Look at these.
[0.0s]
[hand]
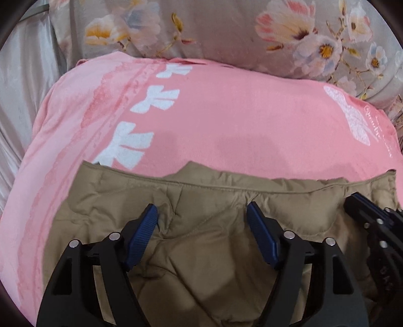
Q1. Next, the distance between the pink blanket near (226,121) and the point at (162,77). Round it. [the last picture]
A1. 23 centimeters.

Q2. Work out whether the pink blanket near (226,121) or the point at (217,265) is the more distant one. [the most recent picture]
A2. The pink blanket near (226,121).

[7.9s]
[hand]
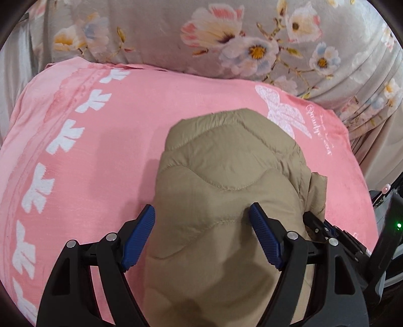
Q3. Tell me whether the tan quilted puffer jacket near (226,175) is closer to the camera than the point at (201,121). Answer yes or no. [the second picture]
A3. Yes.

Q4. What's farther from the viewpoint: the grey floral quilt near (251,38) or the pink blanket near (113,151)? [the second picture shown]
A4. The grey floral quilt.

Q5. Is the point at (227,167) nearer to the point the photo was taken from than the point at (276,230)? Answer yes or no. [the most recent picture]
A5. No.

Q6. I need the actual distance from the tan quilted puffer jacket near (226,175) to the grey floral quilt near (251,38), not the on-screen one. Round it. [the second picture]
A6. 48 centimeters.

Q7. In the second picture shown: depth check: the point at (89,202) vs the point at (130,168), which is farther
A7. The point at (130,168).

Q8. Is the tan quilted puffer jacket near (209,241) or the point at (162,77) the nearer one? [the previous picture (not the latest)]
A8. The tan quilted puffer jacket near (209,241).

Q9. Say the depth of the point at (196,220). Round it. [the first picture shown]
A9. 12 centimeters.

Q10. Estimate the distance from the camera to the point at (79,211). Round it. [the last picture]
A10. 19 centimeters.

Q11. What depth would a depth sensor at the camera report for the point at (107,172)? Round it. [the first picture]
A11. 13 centimeters.

